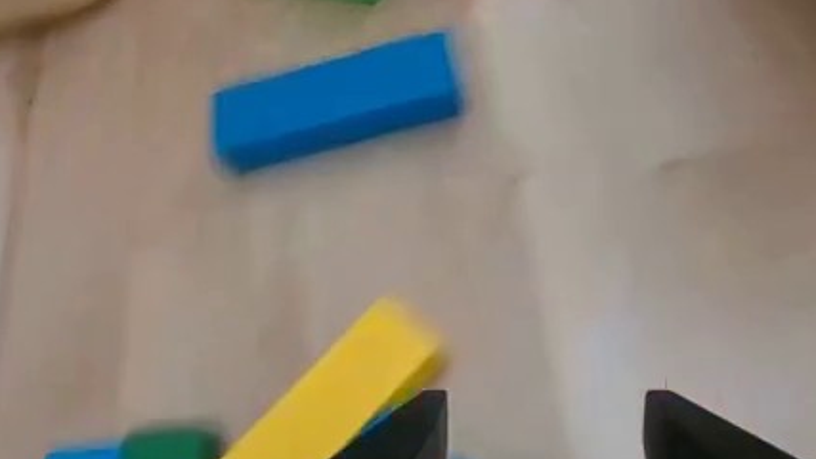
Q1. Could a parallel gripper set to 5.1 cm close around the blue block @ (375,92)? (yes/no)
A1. Yes.

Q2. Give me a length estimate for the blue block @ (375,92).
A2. 8.8 cm.

